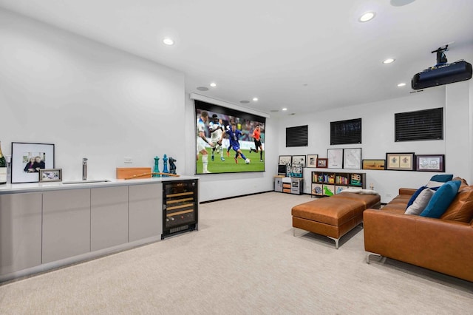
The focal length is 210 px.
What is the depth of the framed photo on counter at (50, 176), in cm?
265.6
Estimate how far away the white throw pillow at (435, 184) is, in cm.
355.9
